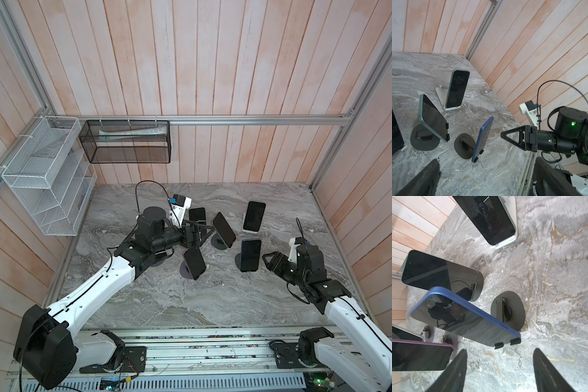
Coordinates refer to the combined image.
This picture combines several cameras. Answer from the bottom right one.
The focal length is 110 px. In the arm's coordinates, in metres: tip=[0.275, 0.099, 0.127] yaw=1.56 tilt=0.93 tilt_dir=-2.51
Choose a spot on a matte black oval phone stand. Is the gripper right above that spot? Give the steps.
Matte black oval phone stand: at (513, 304)
Spot straight below the gripper: (541, 336)
Offset right in the picture ≈ -0.050 m
Offset up in the picture ≈ 0.053 m
Picture right, in the arm's axes = (cos(yaw), sin(yaw)) = (cos(1.56), sin(1.56)) = (0.011, 1.000)
Picture up, in the arm's axes = (-sin(yaw), cos(yaw)) = (-1.000, 0.011)
Move = offset right × picture right + offset up × picture up = -0.050 × (0.011, 1.000) + 0.053 × (-1.000, 0.011) = (-0.054, -0.049) m
Target = tip + move = (0.275, 0.099) + (-0.054, -0.049) = (0.221, 0.050) m
Length of the move = √((-0.054)² + (-0.049)²) = 0.073 m
Lined up (within 0.02 m)? 0.073 ≥ 0.02, so no
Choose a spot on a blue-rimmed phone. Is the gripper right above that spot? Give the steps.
Blue-rimmed phone: at (465, 318)
Spot straight below the gripper: (541, 336)
Offset right in the picture ≈ -0.047 m
Offset up in the picture ≈ 0.028 m
Picture right, in the arm's axes = (cos(yaw), sin(yaw)) = (cos(1.56), sin(1.56)) = (0.011, 1.000)
Picture up, in the arm's axes = (-sin(yaw), cos(yaw)) = (-1.000, 0.011)
Move = offset right × picture right + offset up × picture up = -0.047 × (0.011, 1.000) + 0.028 × (-1.000, 0.011) = (-0.029, -0.047) m
Target = tip + move = (0.275, 0.099) + (-0.029, -0.047) = (0.246, 0.052) m
Length of the move = √((-0.029)² + (-0.047)²) = 0.055 m
Lined up (within 0.02 m)? 0.055 ≥ 0.02, so no
